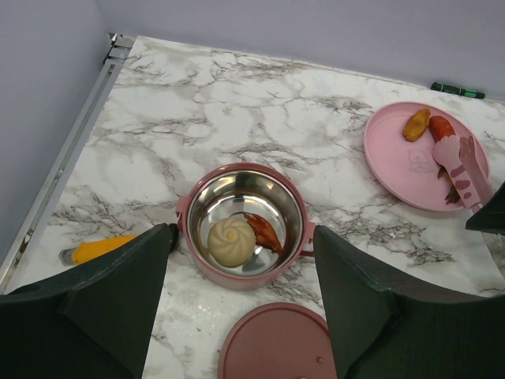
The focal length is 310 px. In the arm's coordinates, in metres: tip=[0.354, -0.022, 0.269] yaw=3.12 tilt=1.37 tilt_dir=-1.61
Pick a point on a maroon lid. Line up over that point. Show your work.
Maroon lid: at (279, 341)
Going straight down, the gripper lands at: (228, 309)
Error right in the picture ≈ 0.061 m
Error up in the picture ≈ -0.035 m
Picture right, in the arm's axes = (cos(yaw), sin(yaw)) = (cos(3.12), sin(3.12)) = (-1.000, 0.022)
Picture up, in the arm's axes = (-sin(yaw), cos(yaw)) = (-0.022, -1.000)
Move = error right · picture right + error up · picture up = 0.061 · (-1.000, 0.022) + (-0.035) · (-0.022, -1.000) = (-0.060, 0.036) m
Target = tip + move = (0.354, -0.022) + (-0.060, 0.036) = (0.294, 0.014) m
Distance to move = √((-0.060)² + 0.036²) = 0.070 m
Already lined up (within 0.02 m)? 0.070 ≥ 0.02, so no
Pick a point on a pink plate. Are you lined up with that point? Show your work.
Pink plate: at (402, 163)
Going straight down, the gripper lands at: (228, 309)
Error right in the picture ≈ 0.266 m
Error up in the picture ≈ 0.219 m
Picture right, in the arm's axes = (cos(yaw), sin(yaw)) = (cos(3.12), sin(3.12)) = (-1.000, 0.022)
Picture up, in the arm's axes = (-sin(yaw), cos(yaw)) = (-0.022, -1.000)
Move = error right · picture right + error up · picture up = 0.266 · (-1.000, 0.022) + 0.219 · (-0.022, -1.000) = (-0.271, -0.213) m
Target = tip + move = (0.354, -0.022) + (-0.271, -0.213) = (0.083, -0.235) m
Distance to move = √((-0.271)² + (-0.213)²) = 0.345 m
Lined up (within 0.02 m)? 0.345 ≥ 0.02, so no
